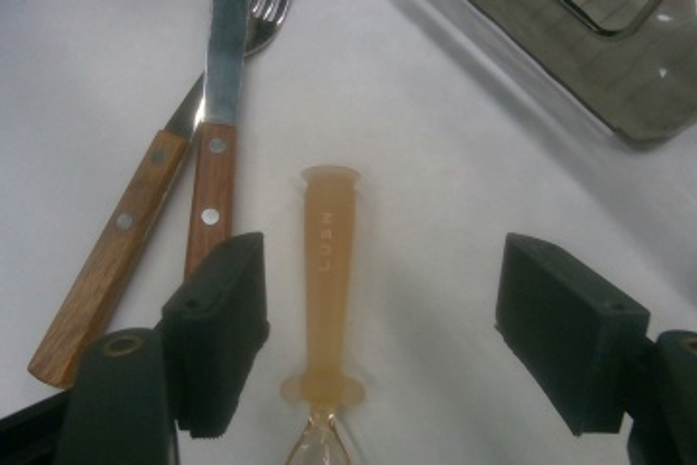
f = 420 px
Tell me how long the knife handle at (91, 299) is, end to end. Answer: 3.8 in
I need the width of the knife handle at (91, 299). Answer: 0.6 in
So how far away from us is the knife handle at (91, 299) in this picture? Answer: 5.8 in
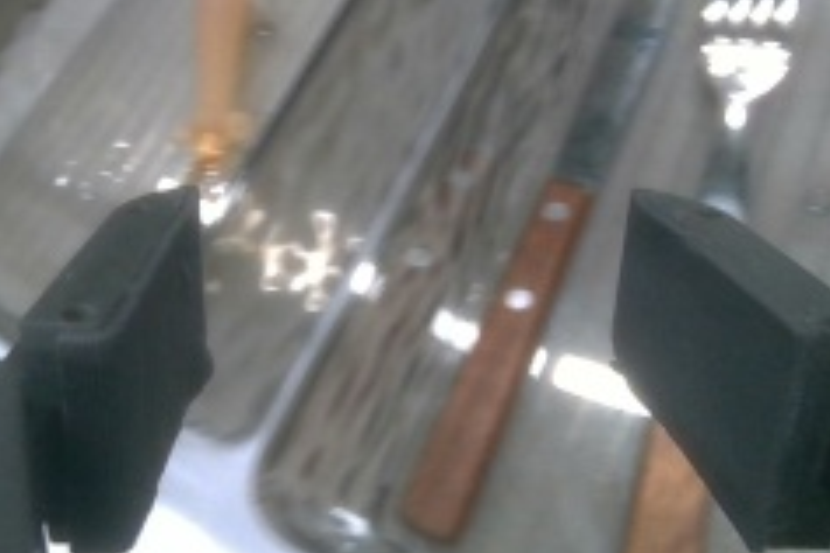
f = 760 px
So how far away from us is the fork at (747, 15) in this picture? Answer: 9.2 in
